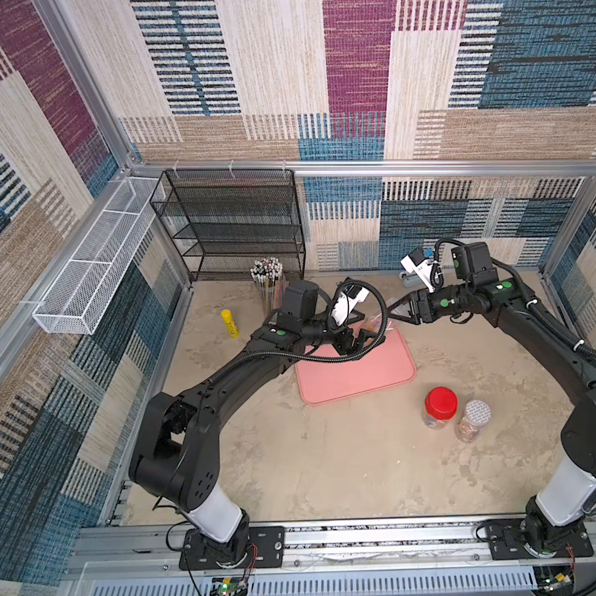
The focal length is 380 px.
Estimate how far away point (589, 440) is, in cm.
48.0
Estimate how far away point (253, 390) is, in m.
0.57
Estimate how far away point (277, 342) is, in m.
0.63
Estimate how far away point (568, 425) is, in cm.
50.9
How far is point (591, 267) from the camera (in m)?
1.05
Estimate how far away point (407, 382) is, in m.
0.98
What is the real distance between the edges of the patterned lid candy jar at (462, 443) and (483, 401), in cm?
13.7
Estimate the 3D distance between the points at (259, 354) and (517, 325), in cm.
40.6
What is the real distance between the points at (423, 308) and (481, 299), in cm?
11.8
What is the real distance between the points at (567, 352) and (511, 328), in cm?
9.4
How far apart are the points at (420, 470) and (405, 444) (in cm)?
6.3
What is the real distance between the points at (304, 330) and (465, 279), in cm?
31.8
